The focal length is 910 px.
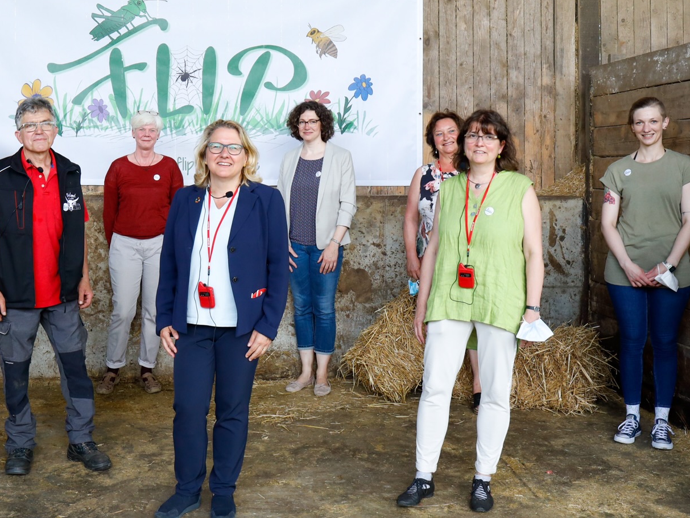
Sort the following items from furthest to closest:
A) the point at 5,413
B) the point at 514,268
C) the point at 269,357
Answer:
1. the point at 269,357
2. the point at 5,413
3. the point at 514,268

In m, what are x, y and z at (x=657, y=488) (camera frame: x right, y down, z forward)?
(1.25, 0.93, 3.82)

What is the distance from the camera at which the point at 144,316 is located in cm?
518

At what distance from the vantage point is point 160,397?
5118mm

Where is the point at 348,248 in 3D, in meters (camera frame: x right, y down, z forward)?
(0.02, -0.07, 5.77)

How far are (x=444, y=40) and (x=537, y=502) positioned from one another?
10.9 ft

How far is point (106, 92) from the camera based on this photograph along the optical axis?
558 centimetres

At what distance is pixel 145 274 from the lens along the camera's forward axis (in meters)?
5.06

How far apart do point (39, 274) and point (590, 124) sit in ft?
12.2

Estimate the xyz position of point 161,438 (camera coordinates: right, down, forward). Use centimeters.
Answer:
(-88, 86, 429)

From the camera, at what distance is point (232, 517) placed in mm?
3206

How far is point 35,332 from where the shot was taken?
3647mm

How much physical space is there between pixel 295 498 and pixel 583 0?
4022 mm

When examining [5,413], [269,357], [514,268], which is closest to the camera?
[514,268]

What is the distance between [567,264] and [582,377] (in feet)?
3.34

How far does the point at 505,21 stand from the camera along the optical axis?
19.8 feet

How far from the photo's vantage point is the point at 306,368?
5.33 metres

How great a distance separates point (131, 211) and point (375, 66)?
1.90 m

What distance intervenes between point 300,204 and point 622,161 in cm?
168

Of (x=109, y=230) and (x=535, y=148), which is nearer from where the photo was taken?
(x=109, y=230)

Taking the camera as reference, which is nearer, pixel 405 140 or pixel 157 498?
pixel 157 498

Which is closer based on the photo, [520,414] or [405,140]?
[520,414]

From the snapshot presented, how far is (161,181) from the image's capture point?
16.4 ft
